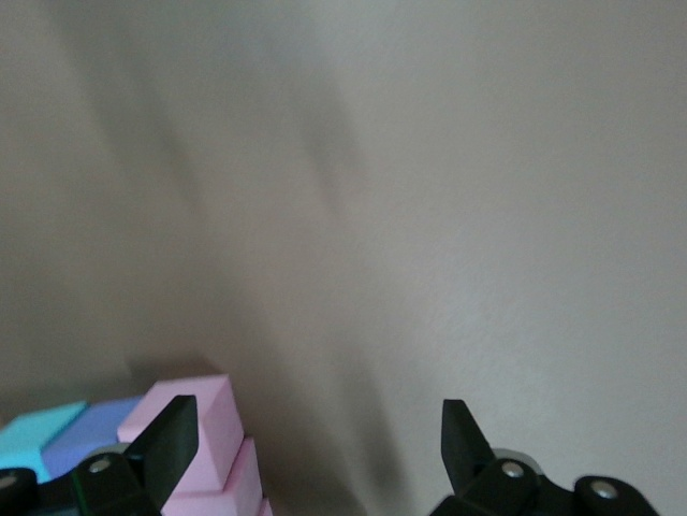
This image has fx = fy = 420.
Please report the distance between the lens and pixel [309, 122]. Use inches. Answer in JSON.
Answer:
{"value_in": 11.1}
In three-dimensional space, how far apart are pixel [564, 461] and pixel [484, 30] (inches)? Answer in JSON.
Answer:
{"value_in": 13.5}
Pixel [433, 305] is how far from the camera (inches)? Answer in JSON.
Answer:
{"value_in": 12.4}
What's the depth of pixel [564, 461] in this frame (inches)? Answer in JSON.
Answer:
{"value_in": 13.8}
